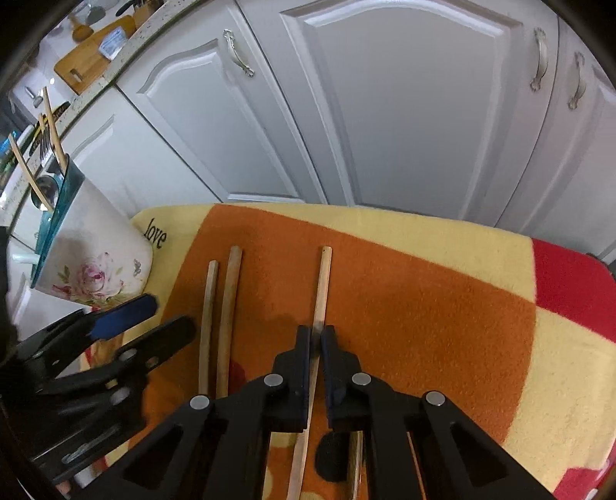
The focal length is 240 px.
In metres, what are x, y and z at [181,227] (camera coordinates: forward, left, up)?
(0.207, 0.127, 0.046)

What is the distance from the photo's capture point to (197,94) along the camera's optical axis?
0.36 meters

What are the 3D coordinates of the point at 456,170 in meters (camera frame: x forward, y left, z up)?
(0.353, -0.275, 0.193)

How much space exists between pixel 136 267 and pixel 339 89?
377 mm

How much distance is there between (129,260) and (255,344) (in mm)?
150

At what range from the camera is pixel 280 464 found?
0.10 m

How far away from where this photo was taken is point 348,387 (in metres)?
0.08

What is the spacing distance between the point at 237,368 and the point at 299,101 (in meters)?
0.42

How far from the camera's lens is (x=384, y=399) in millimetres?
68

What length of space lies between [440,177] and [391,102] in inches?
7.26

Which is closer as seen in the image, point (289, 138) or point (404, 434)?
point (404, 434)

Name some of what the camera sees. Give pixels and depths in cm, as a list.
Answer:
- single chopstick (322, 277): 13.9 cm
- cabinet doors (404, 108): 28.5 cm
- orange-and-yellow cloth (424, 292): 12.0 cm

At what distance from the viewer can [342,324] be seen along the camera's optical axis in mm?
128

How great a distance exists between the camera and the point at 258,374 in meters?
0.13

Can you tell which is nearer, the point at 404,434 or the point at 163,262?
the point at 404,434

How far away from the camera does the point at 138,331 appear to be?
17.7 cm

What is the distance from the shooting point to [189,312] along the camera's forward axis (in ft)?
0.54

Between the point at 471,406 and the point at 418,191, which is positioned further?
the point at 418,191
